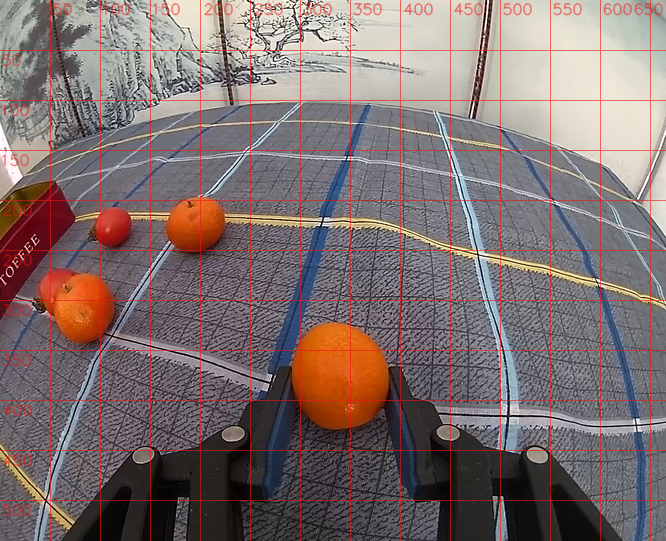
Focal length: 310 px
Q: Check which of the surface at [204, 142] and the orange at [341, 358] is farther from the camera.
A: The surface at [204, 142]
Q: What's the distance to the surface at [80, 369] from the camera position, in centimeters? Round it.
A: About 12 centimetres
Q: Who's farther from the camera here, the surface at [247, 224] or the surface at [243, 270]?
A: The surface at [247, 224]
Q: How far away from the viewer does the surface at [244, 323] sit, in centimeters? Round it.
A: About 15 centimetres
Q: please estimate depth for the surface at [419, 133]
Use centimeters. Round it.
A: About 33 centimetres
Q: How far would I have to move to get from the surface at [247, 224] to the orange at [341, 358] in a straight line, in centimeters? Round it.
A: About 14 centimetres
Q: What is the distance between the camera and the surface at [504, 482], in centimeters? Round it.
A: About 5 centimetres
